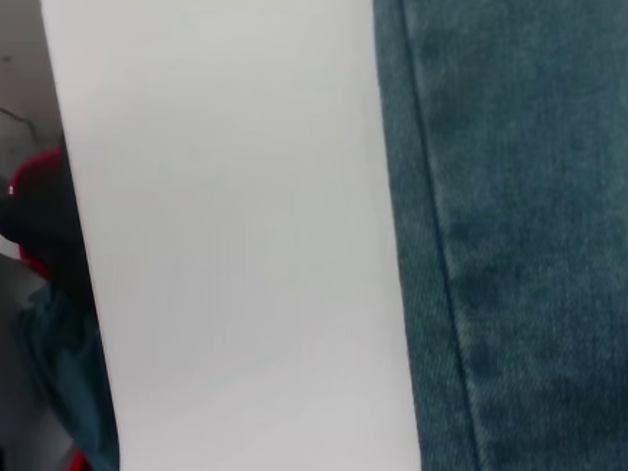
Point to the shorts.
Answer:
(449, 290)

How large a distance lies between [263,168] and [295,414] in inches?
2.70

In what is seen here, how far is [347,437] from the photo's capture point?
223 millimetres

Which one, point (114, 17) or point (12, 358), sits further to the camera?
point (12, 358)

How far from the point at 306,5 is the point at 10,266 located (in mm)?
500

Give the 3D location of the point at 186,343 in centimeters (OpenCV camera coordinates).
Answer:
(-3.5, 3.0, 24.0)

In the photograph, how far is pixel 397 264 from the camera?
229 mm

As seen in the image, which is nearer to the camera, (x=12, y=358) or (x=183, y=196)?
(x=183, y=196)

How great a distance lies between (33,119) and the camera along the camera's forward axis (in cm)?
84.2

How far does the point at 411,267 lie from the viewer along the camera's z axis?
22.6 centimetres

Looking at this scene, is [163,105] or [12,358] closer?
[163,105]

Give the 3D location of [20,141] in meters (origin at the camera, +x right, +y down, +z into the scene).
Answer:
(-0.290, -0.093, 0.860)

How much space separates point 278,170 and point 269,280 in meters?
0.032

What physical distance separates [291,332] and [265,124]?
6.0cm

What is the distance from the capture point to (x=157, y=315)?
0.244 metres

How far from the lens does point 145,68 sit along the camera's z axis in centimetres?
26.3

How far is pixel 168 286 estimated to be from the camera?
9.66 inches

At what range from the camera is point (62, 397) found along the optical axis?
59.6 centimetres
